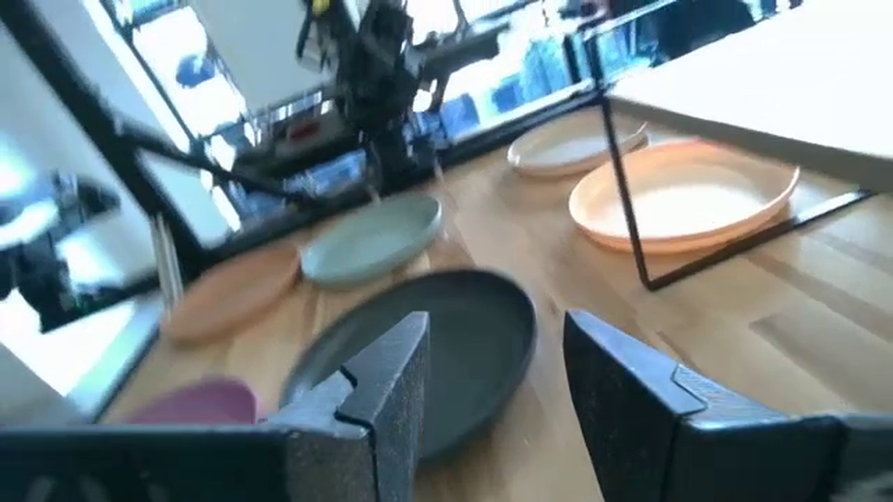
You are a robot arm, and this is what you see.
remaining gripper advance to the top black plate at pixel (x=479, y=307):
0.24 m
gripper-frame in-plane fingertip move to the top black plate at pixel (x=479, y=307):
right: 0.01 m / down: 0.12 m
